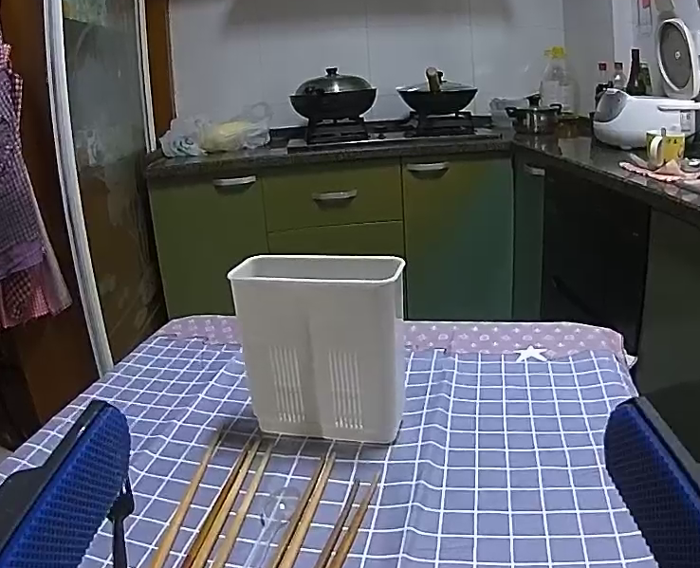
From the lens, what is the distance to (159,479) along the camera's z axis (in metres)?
0.477

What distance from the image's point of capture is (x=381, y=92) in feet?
7.818

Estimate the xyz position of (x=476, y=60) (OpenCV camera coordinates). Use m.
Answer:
(0.548, -0.963, 2.359)

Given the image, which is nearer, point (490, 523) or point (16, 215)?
point (490, 523)

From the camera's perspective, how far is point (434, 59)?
235.1cm

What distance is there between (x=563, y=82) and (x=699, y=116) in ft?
2.870

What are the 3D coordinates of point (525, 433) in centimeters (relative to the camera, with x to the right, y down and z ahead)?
(16.0, 13.8, 50.7)

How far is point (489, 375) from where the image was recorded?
0.612 m

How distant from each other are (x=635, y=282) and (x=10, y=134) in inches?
59.98

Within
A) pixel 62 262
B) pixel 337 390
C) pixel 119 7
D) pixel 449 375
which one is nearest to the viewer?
pixel 337 390

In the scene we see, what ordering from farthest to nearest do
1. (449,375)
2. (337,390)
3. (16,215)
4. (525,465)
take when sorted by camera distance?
(16,215), (449,375), (337,390), (525,465)

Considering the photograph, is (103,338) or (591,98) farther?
(591,98)

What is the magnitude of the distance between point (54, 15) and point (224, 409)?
44.52 inches

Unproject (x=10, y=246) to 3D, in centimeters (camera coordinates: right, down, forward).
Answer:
(-86.1, -8.5, 130.5)

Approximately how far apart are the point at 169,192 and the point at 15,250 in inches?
27.46

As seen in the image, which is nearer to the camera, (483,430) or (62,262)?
(483,430)

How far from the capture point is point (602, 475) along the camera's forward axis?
0.432 meters

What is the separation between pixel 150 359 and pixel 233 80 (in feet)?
6.208

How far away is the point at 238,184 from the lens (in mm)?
1930

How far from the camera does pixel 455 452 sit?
0.493 m

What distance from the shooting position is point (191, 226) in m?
1.971

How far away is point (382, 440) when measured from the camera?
1.677 ft

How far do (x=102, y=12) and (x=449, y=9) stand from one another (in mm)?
1437
